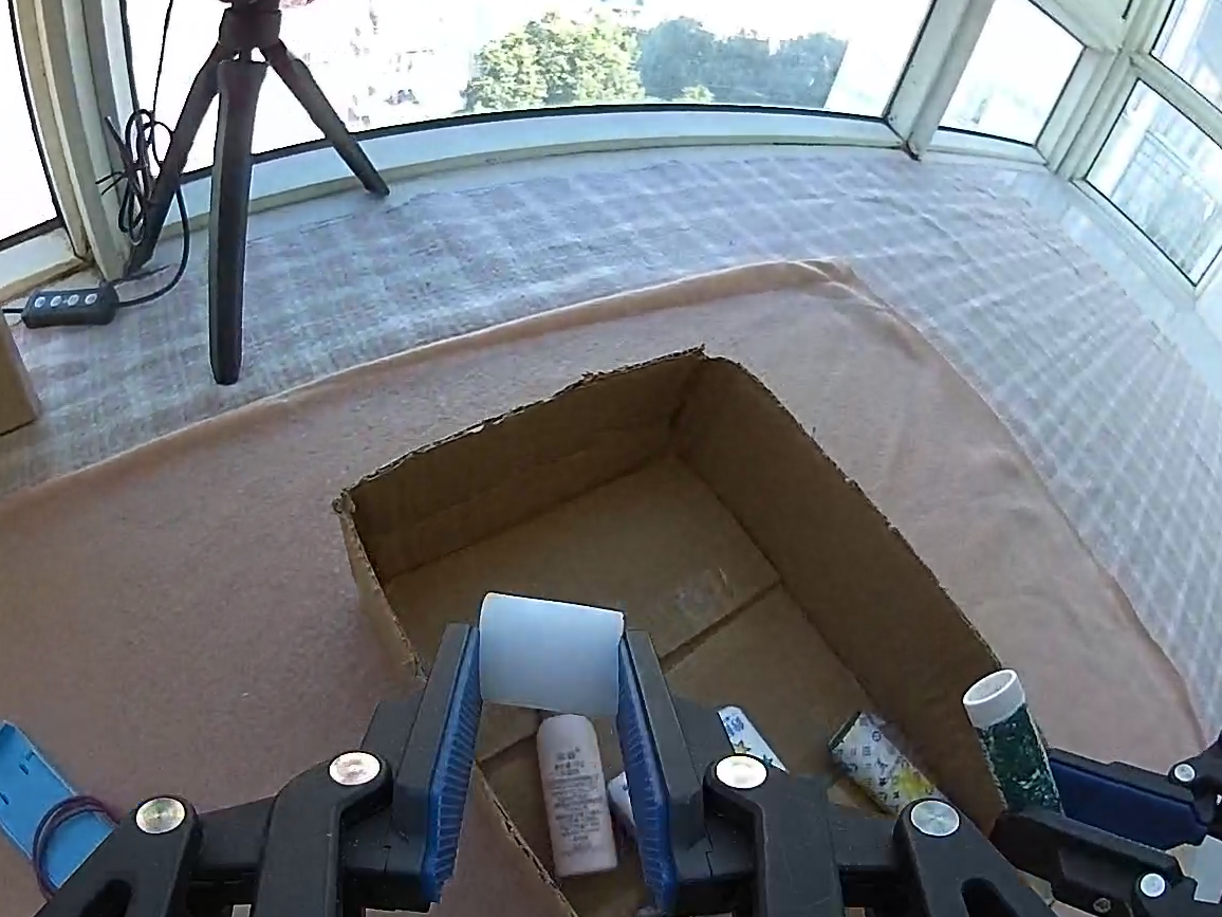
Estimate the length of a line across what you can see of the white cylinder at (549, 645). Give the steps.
Physical size ≈ 2.1 cm
Edge pixels: (541, 709), (555, 602)
Size in pixels = √((555 - 541)² + (709 - 602)²) = 108 px
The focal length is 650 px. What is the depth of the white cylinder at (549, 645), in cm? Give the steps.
Depth = focal length × physical size / size in pixels = 650 × 2.1 / 108 = 12.6 cm
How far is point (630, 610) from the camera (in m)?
0.252
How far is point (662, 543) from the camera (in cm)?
27.4
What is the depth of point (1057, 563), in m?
0.311
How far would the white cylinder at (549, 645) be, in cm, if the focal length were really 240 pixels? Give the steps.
Depth = focal length × physical size / size in pixels = 240 × 2.1 / 108 = 4.7 cm
